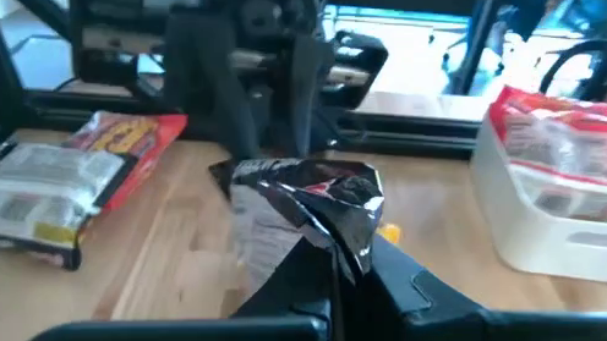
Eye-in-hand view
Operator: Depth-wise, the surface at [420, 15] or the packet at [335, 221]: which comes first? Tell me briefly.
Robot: The nearer one is the packet at [335, 221].
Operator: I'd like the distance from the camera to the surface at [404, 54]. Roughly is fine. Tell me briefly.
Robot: About 302 cm.
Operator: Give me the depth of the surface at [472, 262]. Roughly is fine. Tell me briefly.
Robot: The camera is 40 cm from the surface at [472, 262].
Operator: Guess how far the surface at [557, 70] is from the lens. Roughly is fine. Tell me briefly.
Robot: I'd say 240 cm.
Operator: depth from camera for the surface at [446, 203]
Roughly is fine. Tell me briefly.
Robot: About 46 cm.
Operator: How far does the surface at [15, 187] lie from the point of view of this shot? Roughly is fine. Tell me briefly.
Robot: Maybe 36 cm.
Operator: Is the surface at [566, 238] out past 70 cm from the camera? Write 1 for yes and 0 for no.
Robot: 0
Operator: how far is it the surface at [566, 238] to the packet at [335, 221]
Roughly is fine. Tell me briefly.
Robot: 35 cm
